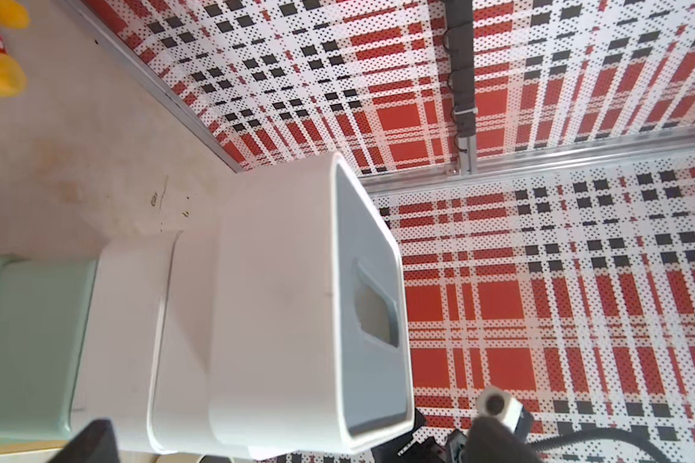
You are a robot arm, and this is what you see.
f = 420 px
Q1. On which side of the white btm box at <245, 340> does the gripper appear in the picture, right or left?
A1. Right.

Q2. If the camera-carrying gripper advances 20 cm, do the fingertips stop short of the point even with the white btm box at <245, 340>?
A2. No.

